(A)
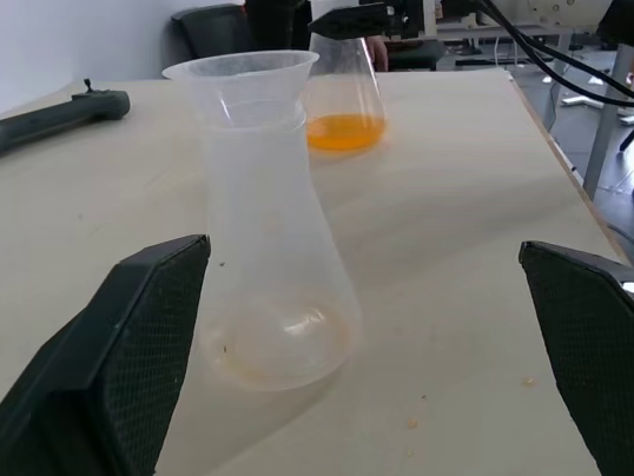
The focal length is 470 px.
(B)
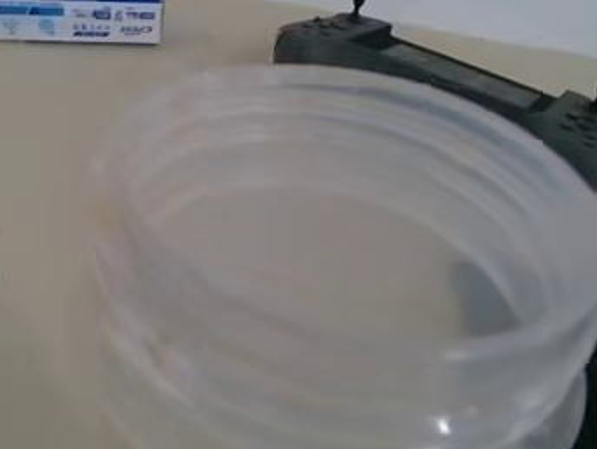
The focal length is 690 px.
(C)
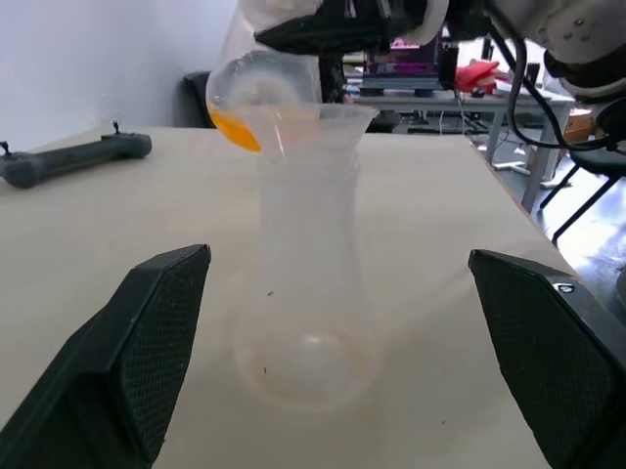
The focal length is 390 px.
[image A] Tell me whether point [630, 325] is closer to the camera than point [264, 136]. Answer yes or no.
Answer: yes
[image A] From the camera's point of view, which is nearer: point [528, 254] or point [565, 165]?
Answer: point [528, 254]
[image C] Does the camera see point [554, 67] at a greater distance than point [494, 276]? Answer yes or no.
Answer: yes
